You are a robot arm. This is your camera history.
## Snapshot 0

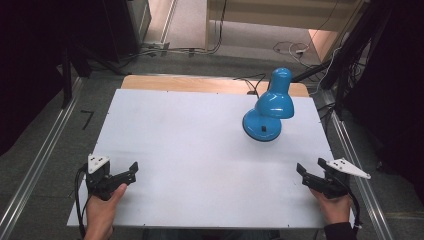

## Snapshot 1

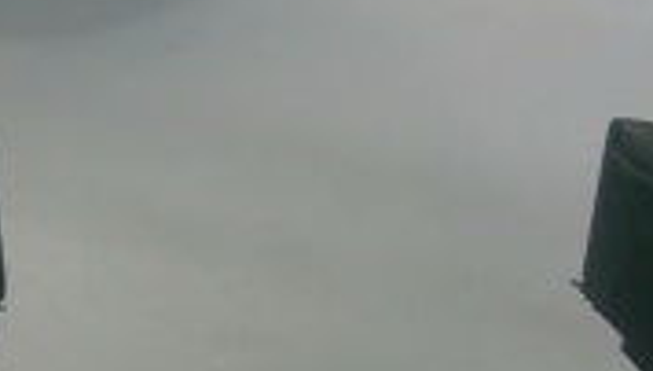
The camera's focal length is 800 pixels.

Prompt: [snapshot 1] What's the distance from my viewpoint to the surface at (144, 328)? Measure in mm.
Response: ~163 mm.

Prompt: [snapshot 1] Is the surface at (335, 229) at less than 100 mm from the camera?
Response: No.

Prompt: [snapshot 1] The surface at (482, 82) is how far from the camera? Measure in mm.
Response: ~210 mm.

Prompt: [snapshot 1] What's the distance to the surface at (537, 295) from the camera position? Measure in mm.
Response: ~173 mm.

